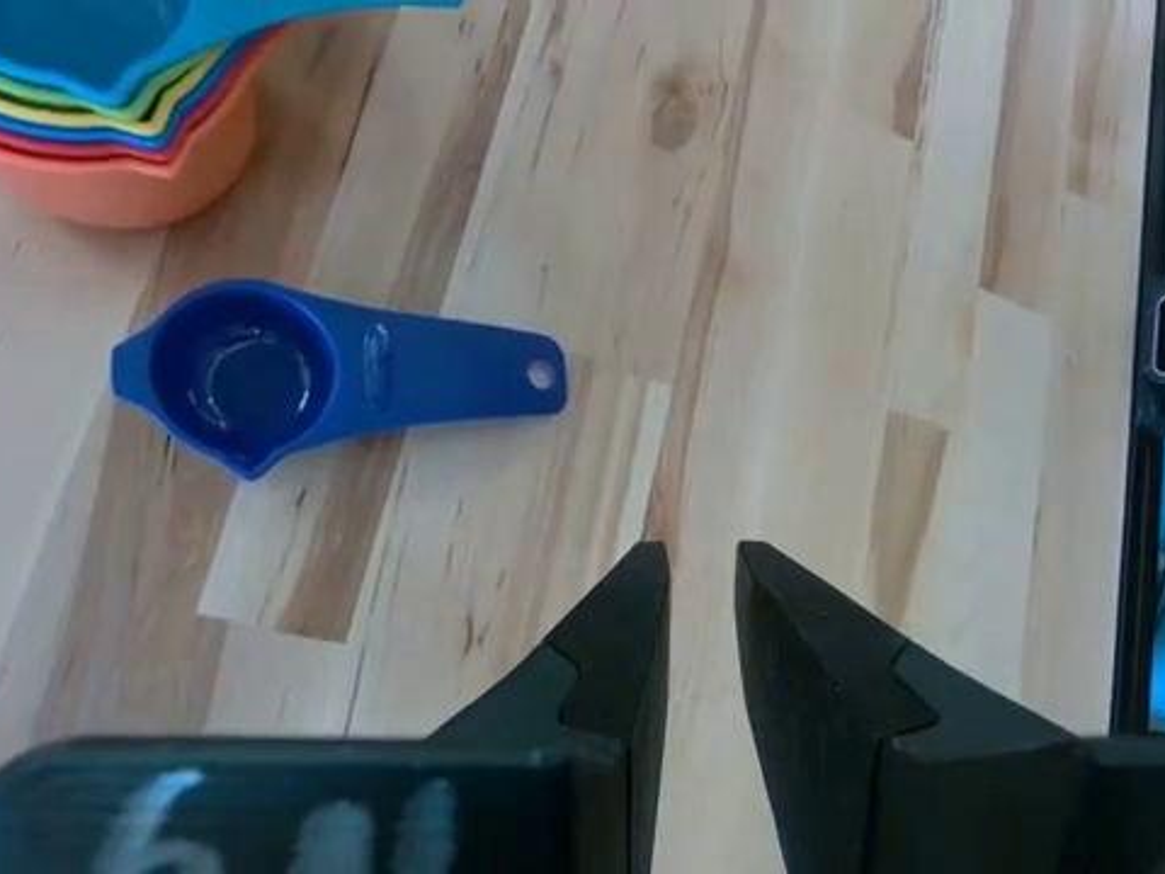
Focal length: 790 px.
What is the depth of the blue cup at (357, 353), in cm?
22.9
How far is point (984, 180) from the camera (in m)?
0.36
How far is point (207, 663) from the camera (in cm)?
23.3
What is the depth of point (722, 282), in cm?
31.0
